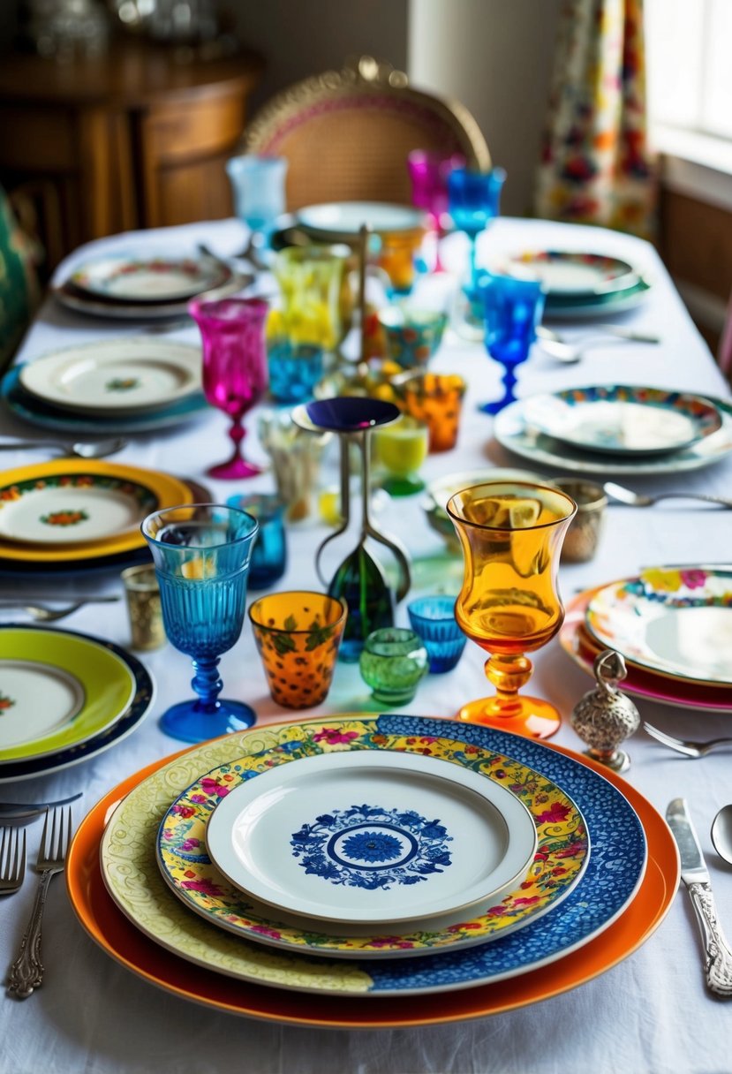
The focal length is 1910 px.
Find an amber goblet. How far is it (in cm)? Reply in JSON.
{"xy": [509, 593], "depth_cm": 122.3}
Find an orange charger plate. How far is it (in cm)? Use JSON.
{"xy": [362, 1009], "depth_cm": 95.9}
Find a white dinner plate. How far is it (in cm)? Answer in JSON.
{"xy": [370, 838], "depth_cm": 108.5}
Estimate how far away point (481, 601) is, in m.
1.231
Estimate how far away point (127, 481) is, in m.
1.603
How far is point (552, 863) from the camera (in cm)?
103.8
